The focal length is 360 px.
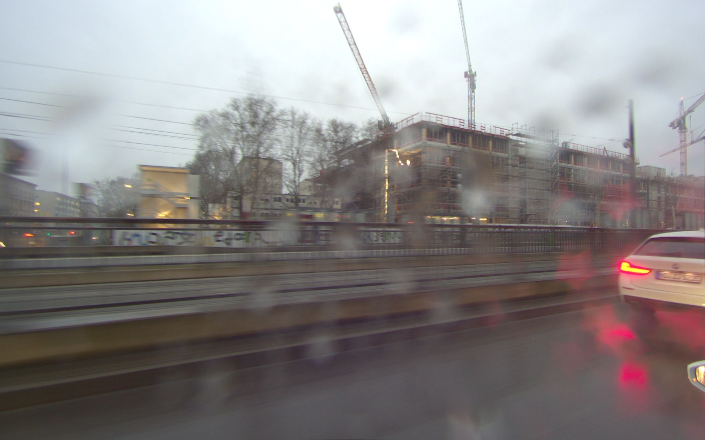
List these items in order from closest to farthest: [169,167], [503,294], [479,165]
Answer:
[503,294], [479,165], [169,167]

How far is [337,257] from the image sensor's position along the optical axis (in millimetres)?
13374

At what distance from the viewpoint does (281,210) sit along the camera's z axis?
70.2 m

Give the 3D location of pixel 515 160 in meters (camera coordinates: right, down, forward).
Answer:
(32.40, -12.04, 73.23)

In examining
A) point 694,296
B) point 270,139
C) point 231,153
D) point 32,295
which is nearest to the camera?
point 694,296

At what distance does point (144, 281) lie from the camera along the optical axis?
28.6 feet

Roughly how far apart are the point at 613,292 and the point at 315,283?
24.9ft

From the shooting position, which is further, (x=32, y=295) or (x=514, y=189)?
(x=514, y=189)

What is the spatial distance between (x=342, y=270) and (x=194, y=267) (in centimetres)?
429

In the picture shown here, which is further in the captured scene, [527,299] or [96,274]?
[96,274]

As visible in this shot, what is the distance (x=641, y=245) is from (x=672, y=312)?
905 millimetres

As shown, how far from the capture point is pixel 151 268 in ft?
29.1

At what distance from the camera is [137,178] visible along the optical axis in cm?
3798

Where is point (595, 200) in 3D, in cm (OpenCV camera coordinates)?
(1417, -125, 2135)

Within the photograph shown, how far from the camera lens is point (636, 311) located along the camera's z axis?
499 centimetres

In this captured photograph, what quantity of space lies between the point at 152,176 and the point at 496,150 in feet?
195

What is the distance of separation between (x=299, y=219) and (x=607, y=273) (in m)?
23.2

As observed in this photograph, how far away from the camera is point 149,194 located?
1616 inches

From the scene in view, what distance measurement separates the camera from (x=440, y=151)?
2399 inches

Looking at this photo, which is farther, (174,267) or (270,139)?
(270,139)

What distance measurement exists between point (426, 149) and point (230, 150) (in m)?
30.6

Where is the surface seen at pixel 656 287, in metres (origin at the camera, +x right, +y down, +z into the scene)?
(4.11, 0.85, 4.93)

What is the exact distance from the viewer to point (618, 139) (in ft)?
77.2
